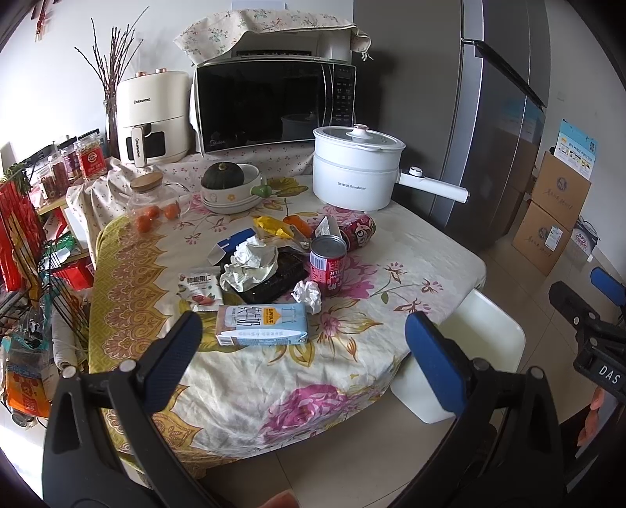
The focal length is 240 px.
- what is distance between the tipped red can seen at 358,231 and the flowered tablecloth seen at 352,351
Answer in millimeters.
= 232
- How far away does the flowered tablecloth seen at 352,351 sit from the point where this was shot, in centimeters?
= 29.4
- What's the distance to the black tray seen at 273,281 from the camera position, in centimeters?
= 35.6
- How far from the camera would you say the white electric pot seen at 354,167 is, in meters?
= 0.501
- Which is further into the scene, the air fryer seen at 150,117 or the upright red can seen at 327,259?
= air fryer
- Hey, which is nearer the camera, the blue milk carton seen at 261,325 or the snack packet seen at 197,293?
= blue milk carton
